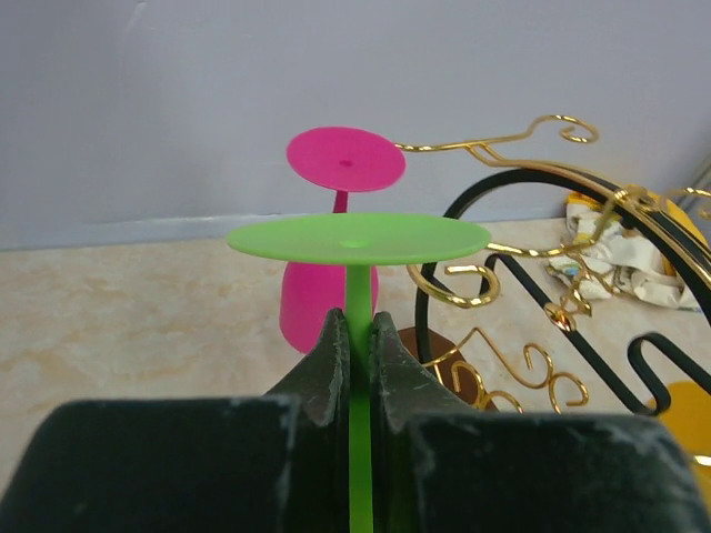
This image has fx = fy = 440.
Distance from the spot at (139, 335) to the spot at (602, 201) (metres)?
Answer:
0.424m
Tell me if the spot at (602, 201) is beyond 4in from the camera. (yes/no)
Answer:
yes
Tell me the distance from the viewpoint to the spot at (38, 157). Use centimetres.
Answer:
45.3cm
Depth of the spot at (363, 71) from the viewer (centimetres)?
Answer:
49.6cm
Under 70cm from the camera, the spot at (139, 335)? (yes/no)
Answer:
yes
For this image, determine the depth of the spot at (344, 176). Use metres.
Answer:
0.261m
